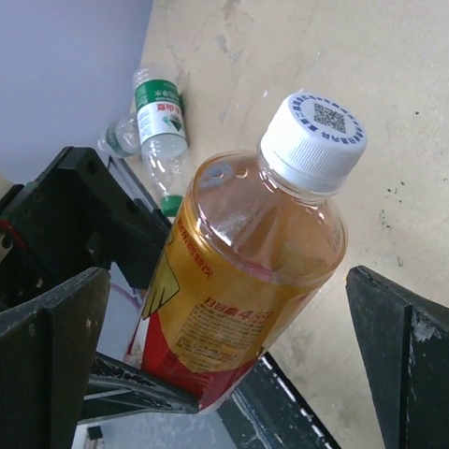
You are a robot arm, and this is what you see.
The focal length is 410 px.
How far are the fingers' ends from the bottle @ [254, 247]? 2.0 cm
